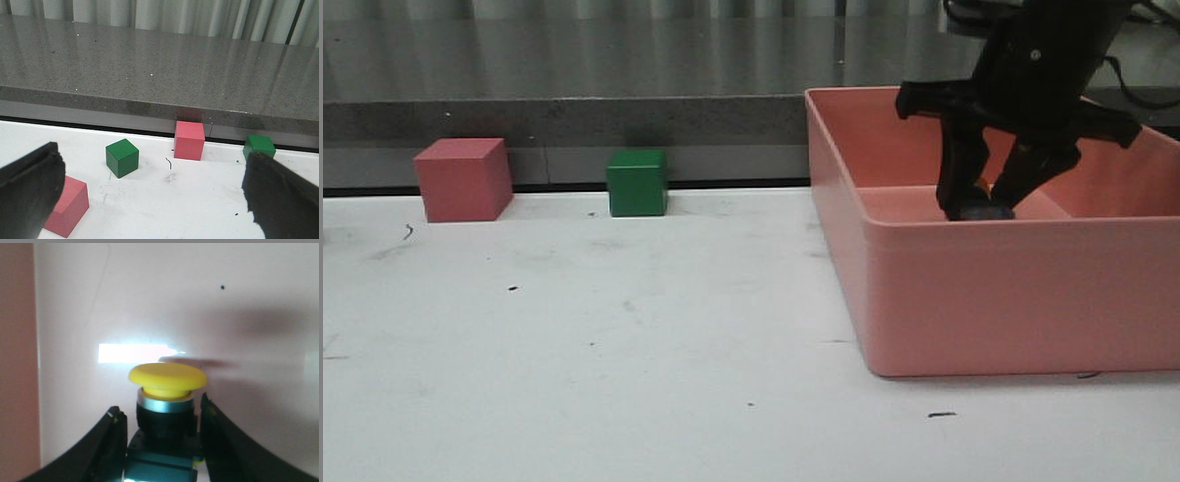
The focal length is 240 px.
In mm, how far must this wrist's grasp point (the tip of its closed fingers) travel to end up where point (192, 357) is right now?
62

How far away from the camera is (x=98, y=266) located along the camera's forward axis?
171 mm

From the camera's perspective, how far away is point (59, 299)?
0.578ft

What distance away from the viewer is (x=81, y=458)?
0.074 m

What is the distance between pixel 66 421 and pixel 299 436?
0.160 meters

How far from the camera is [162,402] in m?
0.106

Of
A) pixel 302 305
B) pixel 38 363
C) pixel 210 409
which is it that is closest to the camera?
pixel 210 409

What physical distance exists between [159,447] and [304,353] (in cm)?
11.2

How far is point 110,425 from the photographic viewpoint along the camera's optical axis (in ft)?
0.306

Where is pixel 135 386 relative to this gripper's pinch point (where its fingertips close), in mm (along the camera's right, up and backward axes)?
(-19, 11, -57)

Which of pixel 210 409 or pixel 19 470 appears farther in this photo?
pixel 19 470

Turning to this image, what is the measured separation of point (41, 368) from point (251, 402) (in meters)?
0.150

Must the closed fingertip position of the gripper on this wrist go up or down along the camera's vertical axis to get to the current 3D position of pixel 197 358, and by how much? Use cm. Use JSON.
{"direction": "up", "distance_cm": 3.1}

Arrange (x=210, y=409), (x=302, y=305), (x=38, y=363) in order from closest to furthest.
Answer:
(x=210, y=409)
(x=302, y=305)
(x=38, y=363)

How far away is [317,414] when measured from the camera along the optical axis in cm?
15.6

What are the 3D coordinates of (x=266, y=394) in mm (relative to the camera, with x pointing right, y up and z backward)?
(70, -25, -160)

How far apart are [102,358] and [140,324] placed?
36 mm

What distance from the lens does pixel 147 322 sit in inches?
6.67

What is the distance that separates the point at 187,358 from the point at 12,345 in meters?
0.114

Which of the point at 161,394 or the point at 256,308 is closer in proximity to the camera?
the point at 161,394

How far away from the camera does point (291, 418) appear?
0.159 meters

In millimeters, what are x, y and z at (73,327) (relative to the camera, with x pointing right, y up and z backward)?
(-60, 21, -177)

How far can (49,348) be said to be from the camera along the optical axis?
0.591 feet

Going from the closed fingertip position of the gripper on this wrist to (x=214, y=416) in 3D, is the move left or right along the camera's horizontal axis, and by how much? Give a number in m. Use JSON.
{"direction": "right", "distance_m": 0.020}

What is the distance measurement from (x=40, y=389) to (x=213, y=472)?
0.464 feet

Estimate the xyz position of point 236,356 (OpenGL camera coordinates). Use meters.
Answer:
(0.052, 0.000, -0.162)
